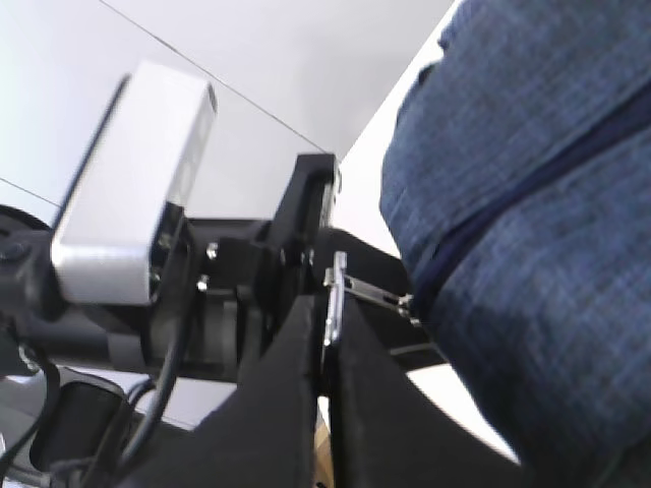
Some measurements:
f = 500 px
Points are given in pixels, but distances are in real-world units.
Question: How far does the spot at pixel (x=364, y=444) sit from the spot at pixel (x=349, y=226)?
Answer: around 53 centimeters

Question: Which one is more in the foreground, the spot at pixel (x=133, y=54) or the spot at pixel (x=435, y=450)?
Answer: the spot at pixel (x=435, y=450)

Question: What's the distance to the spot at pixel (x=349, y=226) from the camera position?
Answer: around 59 centimeters

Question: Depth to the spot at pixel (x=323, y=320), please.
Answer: around 11 centimeters

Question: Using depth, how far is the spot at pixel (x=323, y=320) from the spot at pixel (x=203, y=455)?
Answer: around 5 centimeters

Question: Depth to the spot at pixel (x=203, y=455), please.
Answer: around 6 centimeters

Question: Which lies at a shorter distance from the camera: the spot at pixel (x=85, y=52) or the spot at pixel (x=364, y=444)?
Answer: the spot at pixel (x=364, y=444)

